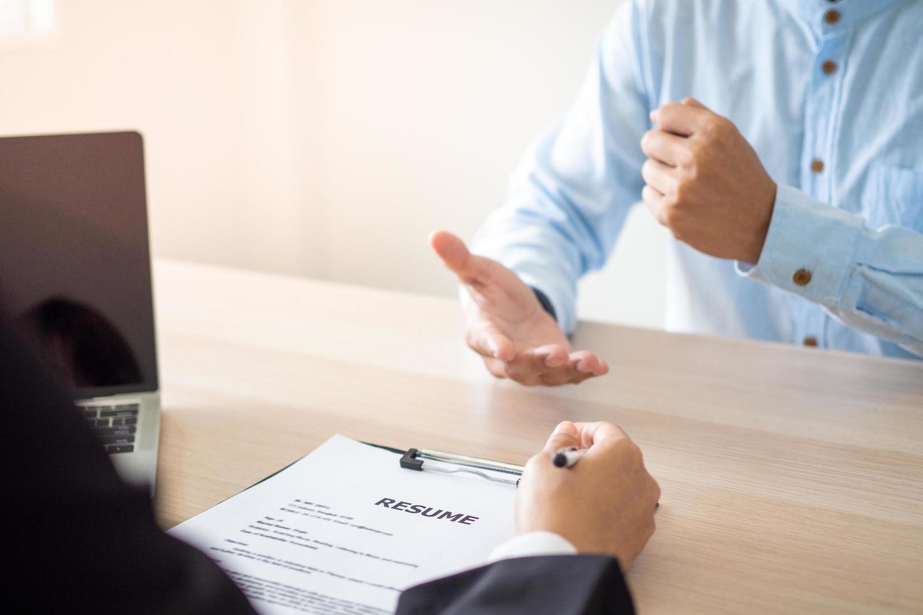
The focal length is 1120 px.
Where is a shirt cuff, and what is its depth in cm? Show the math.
Position in the image: (807, 247)
Edges: (793, 292), (820, 202)
Size in the image = √((820 - 793)² + (292 - 202)²) = 94 px
Physical size ≈ 9.6 cm
Depth = focal length × physical size / size in the image = 1120 × 9.6 / 94 = 114.4 cm
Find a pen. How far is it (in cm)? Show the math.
Position in the image: (569, 459)
Edges: (555, 454), (658, 502)
Size in the image = √((658 - 555)² + (502 - 454)²) = 114 px
Physical size ≈ 8.3 cm
Depth = focal length × physical size / size in the image = 1120 × 8.3 / 114 = 81.5 cm
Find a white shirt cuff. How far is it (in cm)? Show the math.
Position in the image: (532, 546)
Edges: (490, 552), (575, 547)
Size in the image = √((575 - 490)² + (552 - 547)²) = 85 px
Physical size ≈ 5.7 cm
Depth = focal length × physical size / size in the image = 1120 × 5.7 / 85 = 75.1 cm
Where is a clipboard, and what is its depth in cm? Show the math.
Position in the image: (456, 460)
Edges: (363, 443), (520, 475)
Size in the image = √((520 - 363)² + (475 - 443)²) = 160 px
Physical size ≈ 13.1 cm
Depth = focal length × physical size / size in the image = 1120 × 13.1 / 160 = 91.7 cm
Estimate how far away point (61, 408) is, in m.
0.59
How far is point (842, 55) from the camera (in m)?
1.32
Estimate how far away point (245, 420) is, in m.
1.04
